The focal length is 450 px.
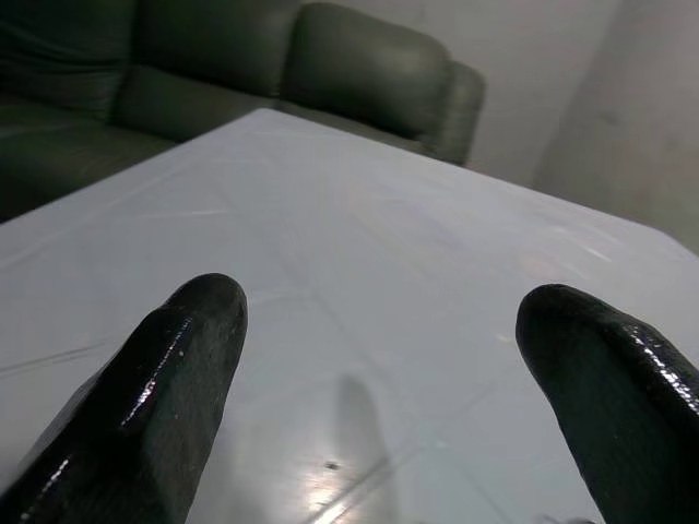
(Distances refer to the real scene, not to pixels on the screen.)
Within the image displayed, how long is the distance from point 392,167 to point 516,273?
30.6cm

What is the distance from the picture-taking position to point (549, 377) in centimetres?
9.0

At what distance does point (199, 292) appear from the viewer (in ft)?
0.28

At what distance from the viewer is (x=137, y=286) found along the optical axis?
0.775ft

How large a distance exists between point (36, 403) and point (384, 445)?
13.6 cm

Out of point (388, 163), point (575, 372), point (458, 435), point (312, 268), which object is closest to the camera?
point (575, 372)

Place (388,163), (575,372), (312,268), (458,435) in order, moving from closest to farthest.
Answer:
(575,372), (458,435), (312,268), (388,163)

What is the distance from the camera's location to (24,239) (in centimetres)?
24.1

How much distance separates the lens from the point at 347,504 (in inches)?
6.35

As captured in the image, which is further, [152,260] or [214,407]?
[152,260]

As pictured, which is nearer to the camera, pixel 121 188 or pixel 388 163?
pixel 121 188

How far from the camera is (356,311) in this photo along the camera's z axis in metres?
0.28

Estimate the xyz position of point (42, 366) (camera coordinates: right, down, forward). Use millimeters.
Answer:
(-125, 42, 174)

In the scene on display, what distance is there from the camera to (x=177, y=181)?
37.7cm

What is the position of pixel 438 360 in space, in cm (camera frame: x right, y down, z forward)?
(4.8, 5.9, 26.0)

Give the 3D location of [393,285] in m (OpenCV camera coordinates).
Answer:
(0.027, 0.019, 0.326)

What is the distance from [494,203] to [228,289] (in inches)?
24.06

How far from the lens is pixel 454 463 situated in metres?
0.20

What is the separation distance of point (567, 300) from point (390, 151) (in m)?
0.70

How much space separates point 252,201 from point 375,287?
145 mm

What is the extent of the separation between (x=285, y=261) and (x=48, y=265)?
0.451 feet

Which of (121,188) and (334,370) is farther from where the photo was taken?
(121,188)

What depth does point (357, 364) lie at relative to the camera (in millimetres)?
235
